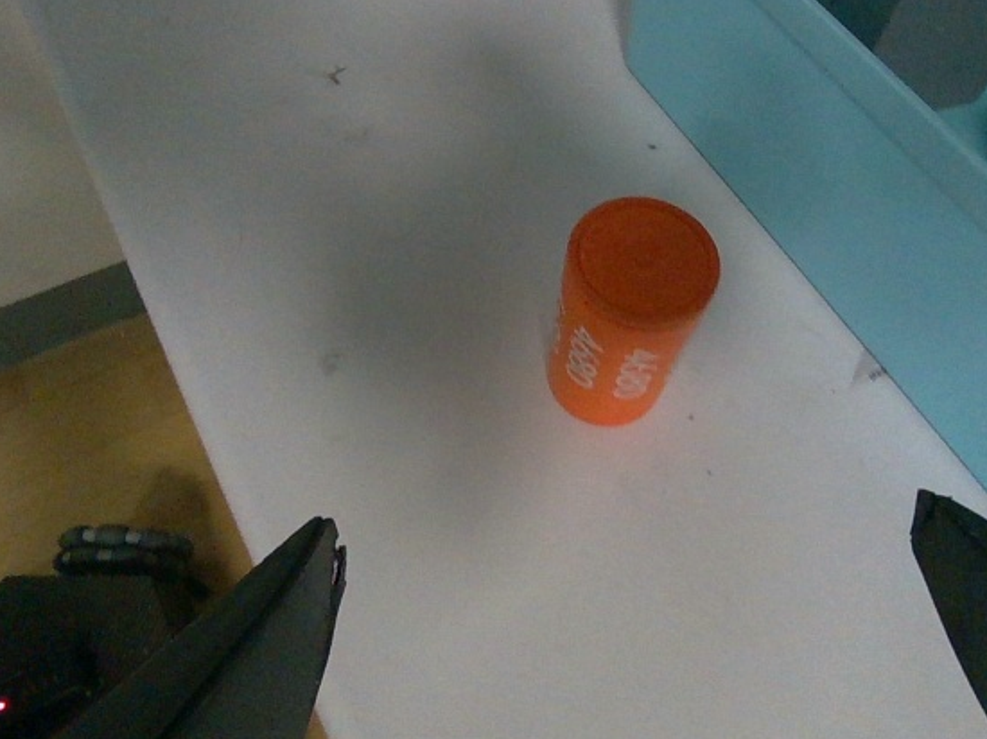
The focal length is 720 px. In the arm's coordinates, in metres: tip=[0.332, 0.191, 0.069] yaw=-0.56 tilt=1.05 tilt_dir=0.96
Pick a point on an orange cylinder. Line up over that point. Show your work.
Orange cylinder: pixel (643, 269)
Going straight down, the gripper lands at: (517, 664)
Offset right in the picture ≈ 0.028 m
Offset up in the picture ≈ 0.097 m
Picture right, in the arm's axes = (cos(yaw), sin(yaw)) = (cos(-0.56), sin(-0.56)) = (0.847, -0.531)
Picture up, in the arm's axes = (-sin(yaw), cos(yaw)) = (0.531, 0.847)
Move = offset right × picture right + offset up × picture up = 0.028 × (0.847, -0.531) + 0.097 × (0.531, 0.847) = (0.075, 0.067) m
Target = tip + move = (0.332, 0.191) + (0.075, 0.067) = (0.407, 0.258) m
Length of the move = √(0.075² + 0.067²) = 0.101 m
Lined up before moving (within 0.02 m)? 0.101 ≥ 0.02, so no
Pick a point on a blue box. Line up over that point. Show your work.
Blue box: pixel (899, 203)
Going straight down, the gripper lands at: (517, 664)
Offset right in the picture ≈ 0.117 m
Offset up in the picture ≈ 0.134 m
Picture right, in the arm's axes = (cos(yaw), sin(yaw)) = (cos(-0.56), sin(-0.56)) = (0.847, -0.531)
Picture up, in the arm's axes = (-sin(yaw), cos(yaw)) = (0.531, 0.847)
Move = offset right × picture right + offset up × picture up = 0.117 × (0.847, -0.531) + 0.134 × (0.531, 0.847) = (0.170, 0.051) m
Target = tip + move = (0.332, 0.191) + (0.170, 0.051) = (0.502, 0.242) m
Length of the move = √(0.170² + 0.051²) = 0.177 m
Lined up before moving (within 0.02 m)? 0.177 ≥ 0.02, so no
